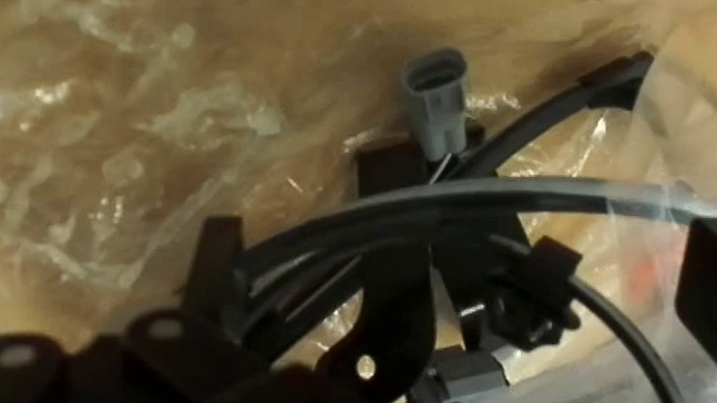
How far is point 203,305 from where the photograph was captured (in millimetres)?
123

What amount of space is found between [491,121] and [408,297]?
2.38 inches

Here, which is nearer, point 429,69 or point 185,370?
point 185,370

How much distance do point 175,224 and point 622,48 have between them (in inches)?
5.76

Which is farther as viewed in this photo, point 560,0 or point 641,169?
point 641,169

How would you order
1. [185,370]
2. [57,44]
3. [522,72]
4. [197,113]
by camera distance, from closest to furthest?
[185,370] < [57,44] < [197,113] < [522,72]

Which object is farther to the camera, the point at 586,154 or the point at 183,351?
the point at 586,154

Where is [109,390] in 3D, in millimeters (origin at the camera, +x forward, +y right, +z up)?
(109, -34, -25)

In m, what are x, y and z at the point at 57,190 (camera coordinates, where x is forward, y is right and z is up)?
(0.213, -0.080, 0.003)

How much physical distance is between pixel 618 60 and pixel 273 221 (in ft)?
0.386

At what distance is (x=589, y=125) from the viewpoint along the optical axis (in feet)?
0.851

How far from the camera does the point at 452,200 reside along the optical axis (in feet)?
0.740

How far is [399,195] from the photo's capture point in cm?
22.4

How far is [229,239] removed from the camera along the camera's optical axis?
5.60 inches

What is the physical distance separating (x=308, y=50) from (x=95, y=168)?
6.5cm

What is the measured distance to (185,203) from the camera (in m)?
0.229

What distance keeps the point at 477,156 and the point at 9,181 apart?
5.08 inches

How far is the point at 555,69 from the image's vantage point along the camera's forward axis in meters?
0.249

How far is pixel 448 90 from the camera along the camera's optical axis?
220 mm

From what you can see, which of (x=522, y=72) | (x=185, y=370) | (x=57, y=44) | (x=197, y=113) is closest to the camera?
(x=185, y=370)

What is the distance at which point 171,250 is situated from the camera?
23.5cm

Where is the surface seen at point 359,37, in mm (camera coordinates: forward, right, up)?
(220, 0, 45)
